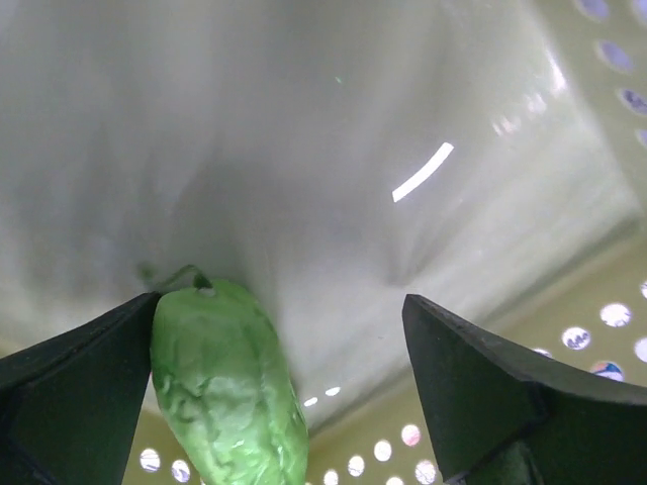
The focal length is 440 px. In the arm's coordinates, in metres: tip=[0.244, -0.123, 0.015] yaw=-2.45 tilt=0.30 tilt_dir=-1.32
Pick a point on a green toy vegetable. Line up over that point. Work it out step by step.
Green toy vegetable: pixel (226, 398)
Where the gripper would land: (279, 295)
Error right in the image ≈ -0.020 m
Error up in the image ≈ -0.010 m
Image right, in the arm's axes = (cos(yaw), sin(yaw)) = (cos(-2.45), sin(-2.45)) = (-0.770, -0.638)
Image up, in the arm's axes = (-sin(yaw), cos(yaw)) = (0.638, -0.770)
Move = error right * image right + error up * image up = -0.020 * (-0.770, -0.638) + (-0.010) * (0.638, -0.770) = (0.009, 0.020) m
New position = tip + move = (0.244, -0.123) + (0.009, 0.020) = (0.253, -0.103) m
Distance to move = sqrt(0.009^2 + 0.020^2) = 0.022 m
Already lined up (within 0.02 m)? 0.022 >= 0.02, so no
